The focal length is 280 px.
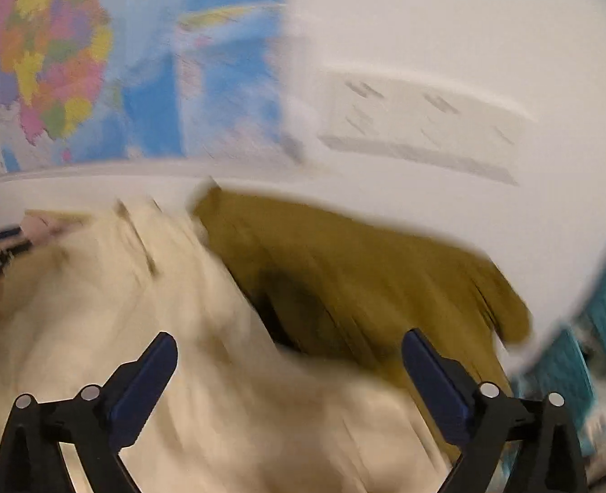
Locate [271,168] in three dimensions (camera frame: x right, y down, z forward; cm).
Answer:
(-3.9, -10.0, 34.3)

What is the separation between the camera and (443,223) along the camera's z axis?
0.34 meters

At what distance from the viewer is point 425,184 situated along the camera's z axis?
317 millimetres

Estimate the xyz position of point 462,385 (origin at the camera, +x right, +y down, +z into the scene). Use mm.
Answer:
(50, 41, 67)

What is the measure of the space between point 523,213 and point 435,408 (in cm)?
38.1

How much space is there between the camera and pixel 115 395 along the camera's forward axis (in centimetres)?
5.8

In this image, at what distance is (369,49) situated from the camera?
0.679 ft

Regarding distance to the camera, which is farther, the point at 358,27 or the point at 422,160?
the point at 422,160

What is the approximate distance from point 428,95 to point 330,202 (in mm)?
181

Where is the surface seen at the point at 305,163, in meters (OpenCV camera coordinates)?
(0.004, -0.103, 0.332)

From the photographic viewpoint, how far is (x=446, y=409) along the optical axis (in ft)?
0.22

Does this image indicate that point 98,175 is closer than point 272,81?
No

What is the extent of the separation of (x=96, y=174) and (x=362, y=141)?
0.45 meters

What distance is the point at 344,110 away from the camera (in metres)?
0.27

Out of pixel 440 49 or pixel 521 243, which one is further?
pixel 521 243

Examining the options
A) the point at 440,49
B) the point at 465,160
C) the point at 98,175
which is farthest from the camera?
the point at 98,175

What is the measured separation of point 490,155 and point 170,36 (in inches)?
15.10

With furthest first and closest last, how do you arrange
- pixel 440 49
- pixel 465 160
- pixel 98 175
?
pixel 98 175
pixel 465 160
pixel 440 49

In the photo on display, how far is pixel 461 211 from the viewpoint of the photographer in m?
0.33

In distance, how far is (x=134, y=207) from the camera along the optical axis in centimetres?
39.8

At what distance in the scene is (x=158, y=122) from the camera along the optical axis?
304mm

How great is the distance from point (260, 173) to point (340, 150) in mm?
106

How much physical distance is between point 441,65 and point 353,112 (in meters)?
0.11
